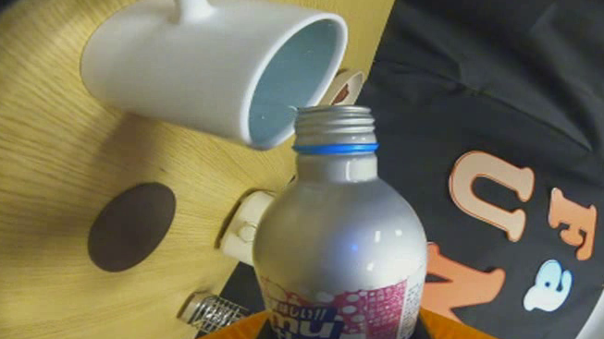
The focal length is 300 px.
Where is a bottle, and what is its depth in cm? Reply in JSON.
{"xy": [338, 238], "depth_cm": 9.2}
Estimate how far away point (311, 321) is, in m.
0.10
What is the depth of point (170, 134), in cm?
21.0
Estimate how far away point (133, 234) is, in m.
0.22
